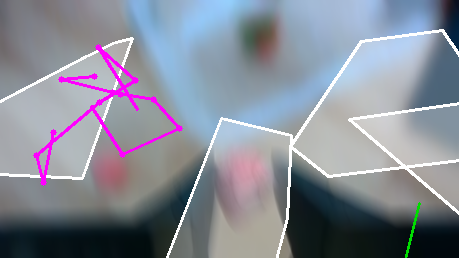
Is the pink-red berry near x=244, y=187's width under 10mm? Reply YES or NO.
NO
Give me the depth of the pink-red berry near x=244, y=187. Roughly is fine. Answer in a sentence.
From the lens, the pink-red berry near x=244, y=187 is about 91mm away.
